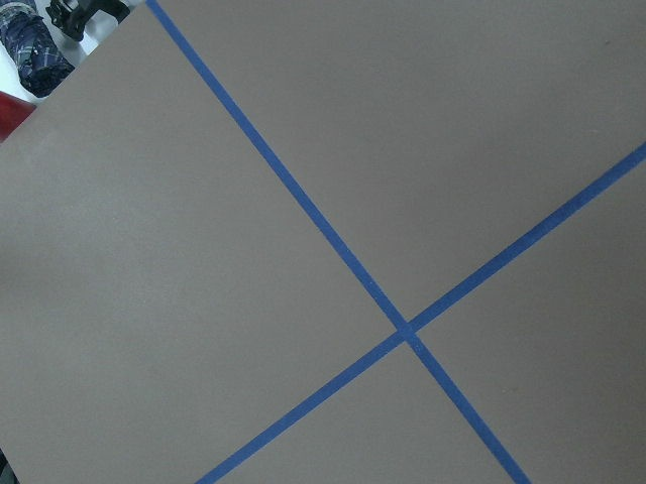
Is point [497, 101] nearer the camera than point [27, 342] is? Answer yes or no.

yes

how far point [192, 460] from point [395, 203]

0.291 m

Find out if point [395, 203] is farther than 0.2 m from the camera
Answer yes or no.

yes

Range to point [401, 72]?

0.391 m

Tell which is farther away: point [192, 460] or point [470, 448].

point [192, 460]

